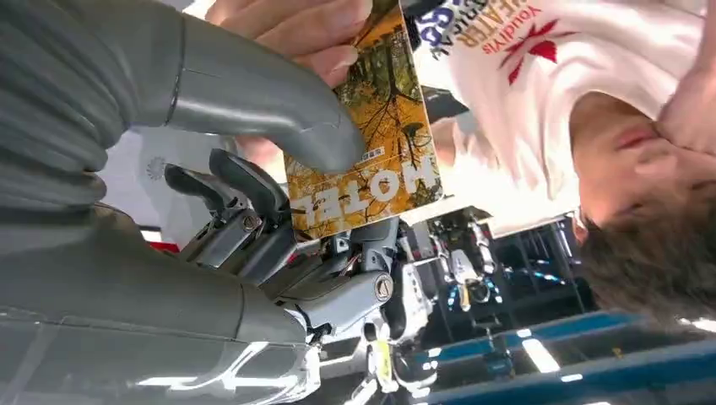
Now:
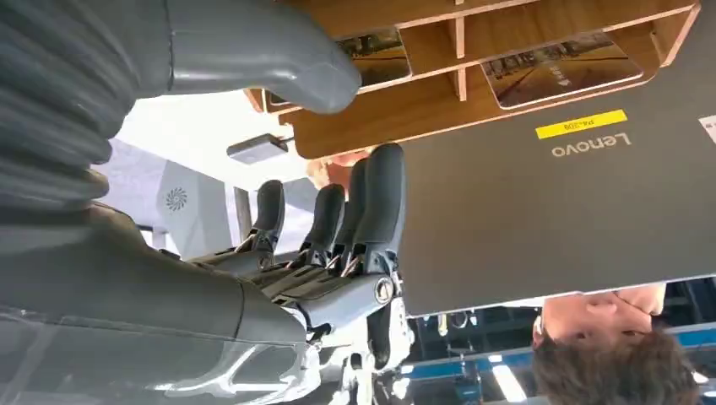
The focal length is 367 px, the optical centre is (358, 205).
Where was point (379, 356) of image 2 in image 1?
[394, 325]
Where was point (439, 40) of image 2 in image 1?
out of view
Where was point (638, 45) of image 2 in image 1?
out of view
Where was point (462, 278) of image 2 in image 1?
out of view
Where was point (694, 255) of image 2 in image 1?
out of view
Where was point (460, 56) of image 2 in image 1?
out of view
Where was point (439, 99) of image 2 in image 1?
out of view
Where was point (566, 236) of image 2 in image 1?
out of view
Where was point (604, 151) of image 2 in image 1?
out of view
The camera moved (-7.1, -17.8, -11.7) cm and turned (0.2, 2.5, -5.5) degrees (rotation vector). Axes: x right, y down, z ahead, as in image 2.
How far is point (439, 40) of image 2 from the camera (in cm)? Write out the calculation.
In image 1: out of view, so can't triangulate
Depth ≈ 17.7 cm
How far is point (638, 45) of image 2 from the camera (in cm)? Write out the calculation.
In image 1: out of view, so can't triangulate
Depth ≈ 18.7 cm
